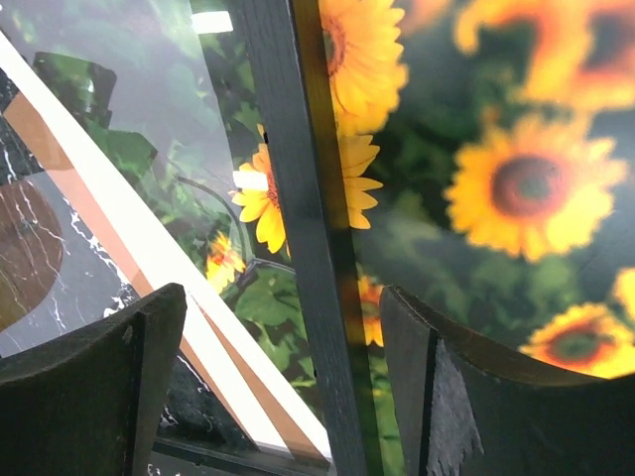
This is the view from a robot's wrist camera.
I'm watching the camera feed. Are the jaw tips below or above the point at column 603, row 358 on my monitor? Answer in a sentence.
The jaw tips appear above the point at column 603, row 358 in the picture.

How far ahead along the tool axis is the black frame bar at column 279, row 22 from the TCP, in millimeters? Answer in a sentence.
Looking down the gripper's axis, the fingertips are behind the black frame bar at column 279, row 22 by 66 mm.

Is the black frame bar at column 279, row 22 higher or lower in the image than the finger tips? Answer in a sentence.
The black frame bar at column 279, row 22 is higher in the image.

